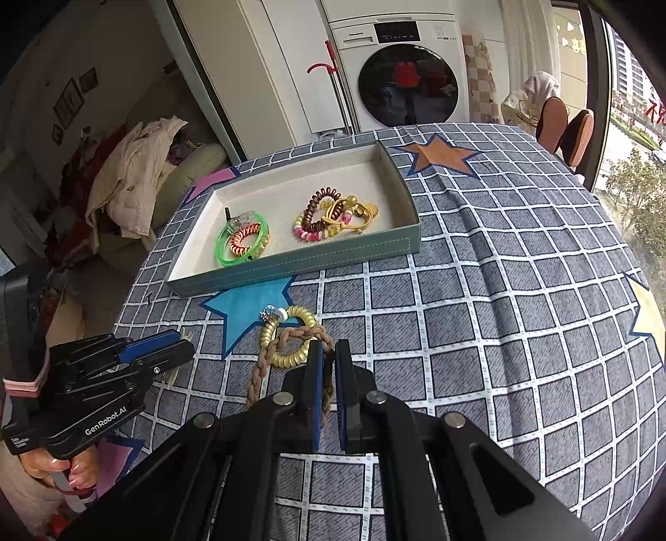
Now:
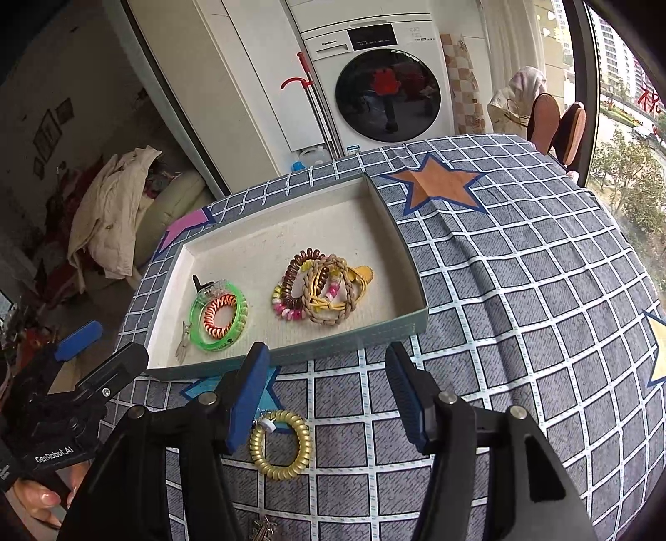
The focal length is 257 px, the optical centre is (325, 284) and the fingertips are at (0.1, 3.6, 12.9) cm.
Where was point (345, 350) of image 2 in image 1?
[352, 260]
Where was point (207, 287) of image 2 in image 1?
[236, 218]
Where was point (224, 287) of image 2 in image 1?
[252, 217]
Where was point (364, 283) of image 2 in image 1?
[370, 216]
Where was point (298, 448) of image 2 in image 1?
[305, 339]
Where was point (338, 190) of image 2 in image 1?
[354, 154]
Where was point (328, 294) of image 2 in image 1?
[341, 221]
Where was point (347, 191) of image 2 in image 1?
[362, 156]
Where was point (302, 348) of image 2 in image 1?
[316, 251]
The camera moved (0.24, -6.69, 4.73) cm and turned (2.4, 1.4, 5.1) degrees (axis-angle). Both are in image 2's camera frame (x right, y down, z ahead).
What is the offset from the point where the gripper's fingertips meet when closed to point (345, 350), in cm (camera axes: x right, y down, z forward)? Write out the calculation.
In image 1: (352, 260)
Lens distortion: small
Without the rotation = (352, 260) rotated by (-2.4, -1.4, -5.1) degrees = (344, 269)
Shift in y = 269 − 350 = -81 px
Pixels from centre = 269 − 284 = -15 px
Depth = (focal length × move down − pixels from centre × move ahead) ÷ shift = (257 × (-6.69) − (-15) × 4.73) ÷ (-81) = (-1719.33 − (-70.95)) ÷ (-81) = -1648.38 ÷ (-81) = 20.4 cm
Right of the camera ≈ 1.6 cm
Down from the camera ≈ 5.4 cm
From the fingertips = (right, down, depth) − fingertips = (1.6, 5.4, 20.4) − (0.1, 3.6, 12.9) = (1.5, 1.8, 7.5) cm
Would closing now pinch that exact spot? no
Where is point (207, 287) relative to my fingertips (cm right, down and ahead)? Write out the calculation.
In image 1: (236, 218)
Lens distortion: too large to triangulate
Depth ≈ 26.1 cm
Right of the camera ≈ -12.9 cm
Down from the camera ≈ 0.3 cm
From the fingertips = (right, down, depth) − fingertips = (-12.9, 0.3, 26.1) − (0.1, 3.6, 12.9) = (-13.0, -3.3, 13.2) cm
Would closing now pinch that exact spot? no
